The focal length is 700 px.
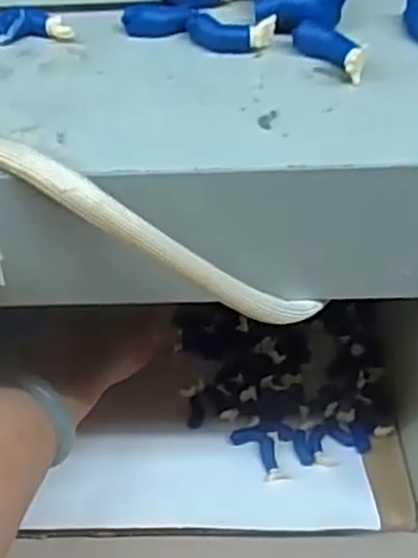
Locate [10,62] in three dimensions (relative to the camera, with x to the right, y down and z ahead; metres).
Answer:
(-0.070, -0.074, 0.252)

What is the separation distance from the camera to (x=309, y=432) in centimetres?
45.5

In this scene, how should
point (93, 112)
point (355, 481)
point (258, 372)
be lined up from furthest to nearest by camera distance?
point (258, 372) > point (355, 481) > point (93, 112)

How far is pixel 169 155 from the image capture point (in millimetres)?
224

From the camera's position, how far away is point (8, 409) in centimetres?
32.7

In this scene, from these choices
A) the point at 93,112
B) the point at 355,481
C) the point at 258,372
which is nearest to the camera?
the point at 93,112

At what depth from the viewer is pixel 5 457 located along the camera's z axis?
0.312 m

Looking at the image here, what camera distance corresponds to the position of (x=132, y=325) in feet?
1.329

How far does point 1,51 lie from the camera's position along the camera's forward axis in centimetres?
25.6

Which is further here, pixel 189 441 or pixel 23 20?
pixel 189 441

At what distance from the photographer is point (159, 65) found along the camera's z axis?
0.256 metres

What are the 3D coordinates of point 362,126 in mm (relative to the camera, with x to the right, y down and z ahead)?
(46, -45, 238)

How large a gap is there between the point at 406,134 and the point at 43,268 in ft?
0.395

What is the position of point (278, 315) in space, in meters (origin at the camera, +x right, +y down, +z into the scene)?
(0.023, 0.013, 0.252)

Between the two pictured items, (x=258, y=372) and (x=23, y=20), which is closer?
(x=23, y=20)

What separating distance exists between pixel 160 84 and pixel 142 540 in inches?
10.73

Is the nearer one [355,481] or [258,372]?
[355,481]

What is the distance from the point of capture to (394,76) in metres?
0.256

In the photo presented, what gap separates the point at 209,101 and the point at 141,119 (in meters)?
0.024

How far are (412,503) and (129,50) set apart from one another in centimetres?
31.3

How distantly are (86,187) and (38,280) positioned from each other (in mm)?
43

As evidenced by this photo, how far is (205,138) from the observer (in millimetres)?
231
